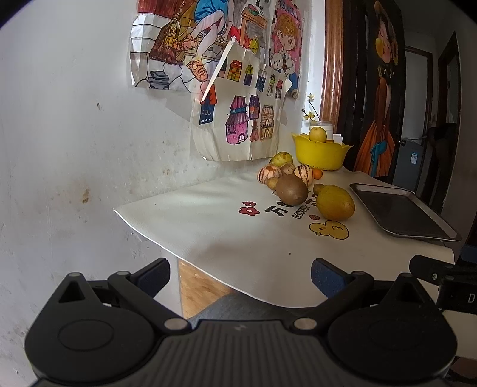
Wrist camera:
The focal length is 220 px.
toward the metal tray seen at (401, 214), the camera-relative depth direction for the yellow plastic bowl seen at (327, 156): closer
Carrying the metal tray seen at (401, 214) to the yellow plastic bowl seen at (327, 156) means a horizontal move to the left in the frame.
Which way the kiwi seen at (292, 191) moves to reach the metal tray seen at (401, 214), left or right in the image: right.
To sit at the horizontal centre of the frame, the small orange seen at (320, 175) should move left.
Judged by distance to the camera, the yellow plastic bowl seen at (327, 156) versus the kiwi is farther.
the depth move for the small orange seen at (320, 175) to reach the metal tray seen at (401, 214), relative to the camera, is closer
